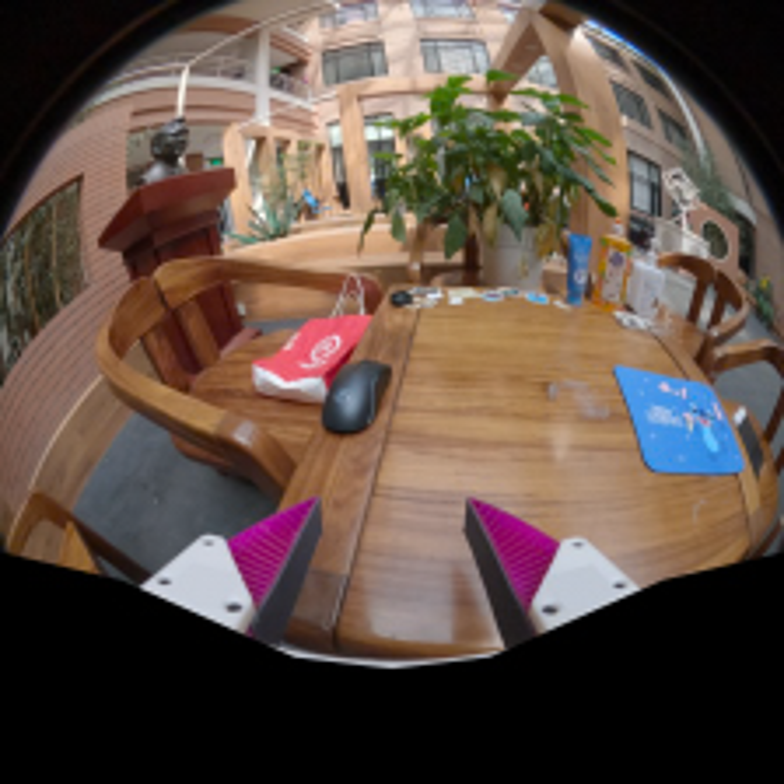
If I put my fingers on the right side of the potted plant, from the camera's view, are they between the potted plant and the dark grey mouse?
No.
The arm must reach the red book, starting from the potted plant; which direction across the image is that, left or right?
Left.
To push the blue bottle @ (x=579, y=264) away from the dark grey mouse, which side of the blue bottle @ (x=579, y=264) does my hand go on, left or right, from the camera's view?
Left.
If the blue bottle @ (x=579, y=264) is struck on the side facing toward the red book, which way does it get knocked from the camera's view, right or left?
Right.
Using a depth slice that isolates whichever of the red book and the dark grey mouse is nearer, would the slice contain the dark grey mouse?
Yes.
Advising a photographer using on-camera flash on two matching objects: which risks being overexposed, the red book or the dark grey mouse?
The dark grey mouse.
